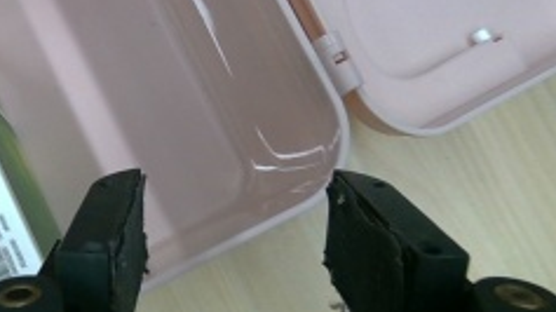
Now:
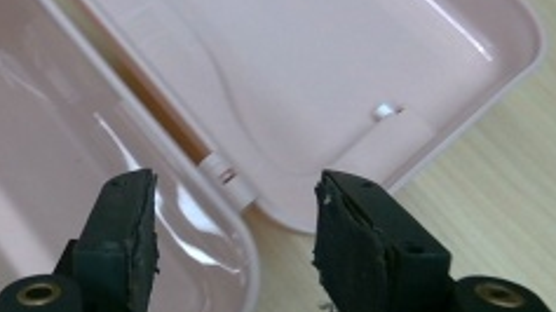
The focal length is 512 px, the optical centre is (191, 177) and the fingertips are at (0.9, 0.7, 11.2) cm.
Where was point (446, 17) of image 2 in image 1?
out of view
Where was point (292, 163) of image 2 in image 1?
[388, 64]
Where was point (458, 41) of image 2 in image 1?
out of view
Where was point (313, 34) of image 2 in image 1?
out of view
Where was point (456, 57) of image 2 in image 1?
out of view
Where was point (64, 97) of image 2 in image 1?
out of view
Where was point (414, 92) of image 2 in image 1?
[514, 23]
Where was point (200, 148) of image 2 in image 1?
[319, 26]
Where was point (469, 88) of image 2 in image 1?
out of view
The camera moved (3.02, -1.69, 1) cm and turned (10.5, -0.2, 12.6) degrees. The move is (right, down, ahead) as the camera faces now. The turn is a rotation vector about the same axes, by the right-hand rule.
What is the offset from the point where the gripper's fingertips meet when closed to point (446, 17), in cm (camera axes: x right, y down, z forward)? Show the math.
Same point in image 1: out of view, so can't triangulate
Depth: about 23.2 cm
Right of the camera: about 11.7 cm
Down from the camera: about -7.3 cm
Offset = (right, down, depth) - fingertips = (11.7, -7.3, 23.2) - (0.9, 0.7, 11.2) = (10.8, -8.0, 12.0) cm
Would closing now pinch that exact spot? no
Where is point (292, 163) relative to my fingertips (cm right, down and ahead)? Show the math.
Same point in image 1: (388, 64)
Lens distortion: small
Corrected for the turn = (388, 64) rotated by (-10.5, 0.2, -12.6) degrees = (366, 120)
Parallax in x = 366 - 292 = 74 px
Pixels from centre = 366 - 191 = 175 px
Depth = (focal length * move right - pixels from centre * move ahead) / parallax = (512 * 3.02 - 175 * 1) / 74 = (1546.24 - 175) / 74 = 1371.24 / 74 = 18.5 cm
Right of the camera = (x - centre x) * depth / focal length = (292 - 191) * 18.5 / 512 = 3.6 cm
Down from the camera = (y - centre y) * depth / focal length = (163 - 177) * 18.5 / 512 = -0.5 cm
Offset = (right, down, depth) - fingertips = (3.6, -0.5, 18.5) - (0.9, 0.7, 11.2) = (2.7, -1.2, 7.3) cm
Would closing now pinch that exact spot? no
